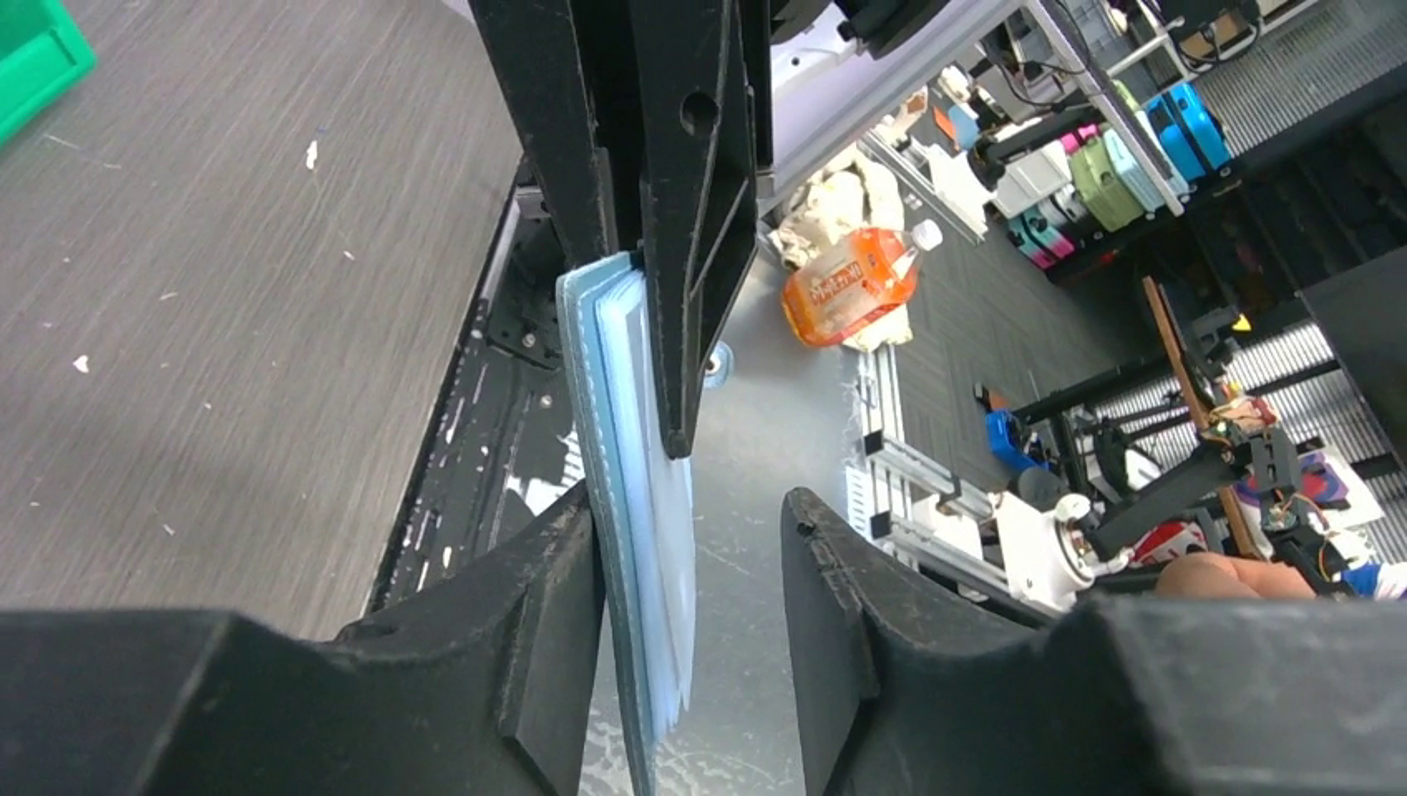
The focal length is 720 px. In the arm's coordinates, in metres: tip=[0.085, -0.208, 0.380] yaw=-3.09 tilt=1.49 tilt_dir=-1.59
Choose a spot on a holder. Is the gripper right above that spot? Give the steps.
Holder: at (647, 581)
Where the gripper would land: (666, 502)
Offset right in the picture: about -0.009 m
Offset up in the picture: about -0.022 m
Picture right, in the arm's axes = (cos(yaw), sin(yaw)) = (cos(-3.09), sin(-3.09)) = (-0.999, -0.052)
Picture up, in the arm's axes = (-sin(yaw), cos(yaw)) = (0.052, -0.999)
Move = offset right * picture right + offset up * picture up = -0.009 * (-0.999, -0.052) + (-0.022) * (0.052, -0.999) = (0.008, 0.022) m
New position = tip + move = (0.085, -0.208) + (0.008, 0.022) = (0.093, -0.186) m
Length of the move = sqrt(0.008^2 + 0.022^2) = 0.023 m
Lined up (within 0.02 m)? 0.023 >= 0.02, so no
